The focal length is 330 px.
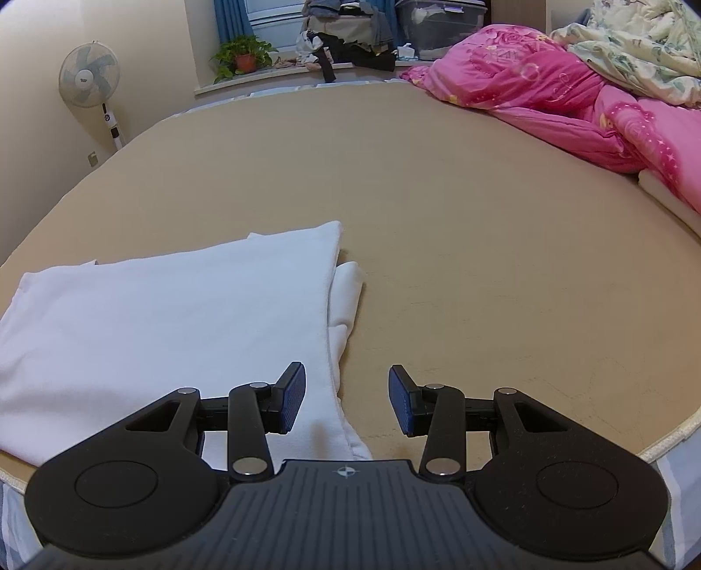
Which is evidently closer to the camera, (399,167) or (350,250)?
(350,250)

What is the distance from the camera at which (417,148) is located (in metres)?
0.62

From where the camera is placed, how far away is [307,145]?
2.158ft

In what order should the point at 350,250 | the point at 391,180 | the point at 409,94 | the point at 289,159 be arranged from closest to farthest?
the point at 350,250 → the point at 391,180 → the point at 289,159 → the point at 409,94

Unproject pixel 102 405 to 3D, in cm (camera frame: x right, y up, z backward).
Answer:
(-18.2, -8.3, -18.3)

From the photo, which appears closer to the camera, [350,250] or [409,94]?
[350,250]

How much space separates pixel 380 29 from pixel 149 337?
2.39 meters

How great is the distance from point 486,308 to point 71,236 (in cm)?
74.5

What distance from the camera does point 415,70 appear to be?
4.113ft

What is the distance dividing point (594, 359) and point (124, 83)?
2.52 m

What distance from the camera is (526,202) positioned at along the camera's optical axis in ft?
1.45

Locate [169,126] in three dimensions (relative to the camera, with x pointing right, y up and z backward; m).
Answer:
(-0.724, 0.679, -1.063)

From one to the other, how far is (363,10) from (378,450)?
7.931ft

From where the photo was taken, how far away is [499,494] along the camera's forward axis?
0.05 meters

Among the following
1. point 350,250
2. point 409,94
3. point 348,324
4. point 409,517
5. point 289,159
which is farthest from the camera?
point 409,94

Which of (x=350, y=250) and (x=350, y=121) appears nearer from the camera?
(x=350, y=250)

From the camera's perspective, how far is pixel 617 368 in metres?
0.22

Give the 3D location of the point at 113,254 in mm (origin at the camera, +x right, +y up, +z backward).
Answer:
(-366, 61, -415)

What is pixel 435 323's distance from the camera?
0.28 m

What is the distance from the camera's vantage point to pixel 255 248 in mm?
347

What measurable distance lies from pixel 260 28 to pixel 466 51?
6.329 ft

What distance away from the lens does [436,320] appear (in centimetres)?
28.6

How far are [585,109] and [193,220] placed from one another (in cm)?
100.2
